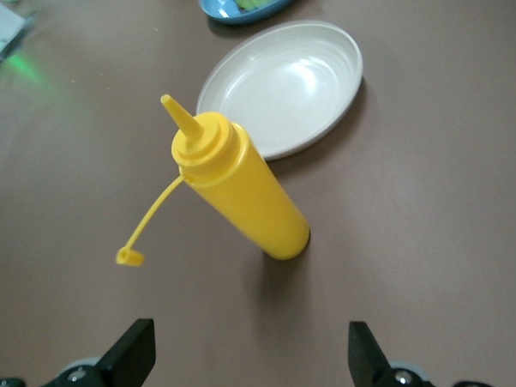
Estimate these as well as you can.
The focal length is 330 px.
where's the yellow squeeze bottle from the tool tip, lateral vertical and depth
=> left 21 mm, up 87 mm, forward 16 mm
